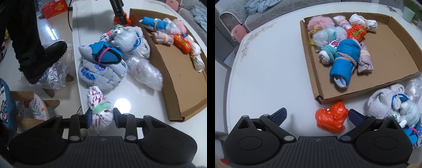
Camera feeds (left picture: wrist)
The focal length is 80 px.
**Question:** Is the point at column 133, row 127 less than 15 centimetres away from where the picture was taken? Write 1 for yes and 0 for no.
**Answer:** 1

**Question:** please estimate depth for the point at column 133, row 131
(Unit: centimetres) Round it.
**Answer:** 6

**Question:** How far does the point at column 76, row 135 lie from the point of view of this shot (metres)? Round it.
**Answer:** 0.06

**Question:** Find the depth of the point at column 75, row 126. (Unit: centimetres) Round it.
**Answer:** 7

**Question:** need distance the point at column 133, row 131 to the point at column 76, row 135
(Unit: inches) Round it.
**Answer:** 2

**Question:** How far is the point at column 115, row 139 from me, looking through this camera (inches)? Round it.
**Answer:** 2

